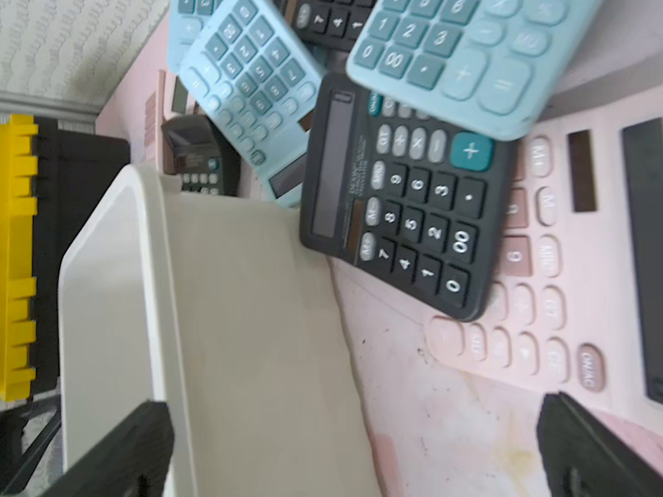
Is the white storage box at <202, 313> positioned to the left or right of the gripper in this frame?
left

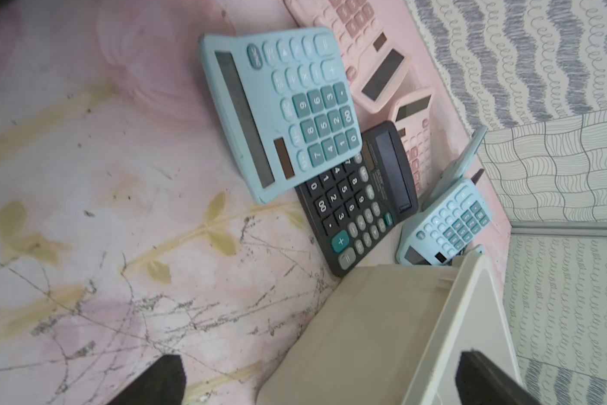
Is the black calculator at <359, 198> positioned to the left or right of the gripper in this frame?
right

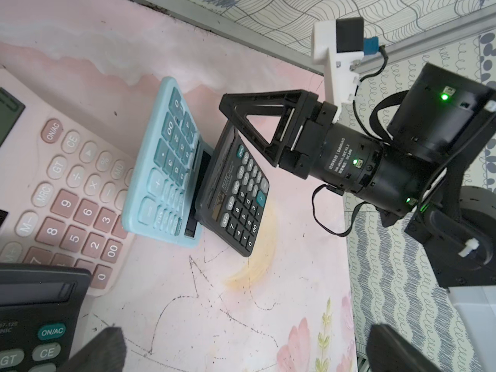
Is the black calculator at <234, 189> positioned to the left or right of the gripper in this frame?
left

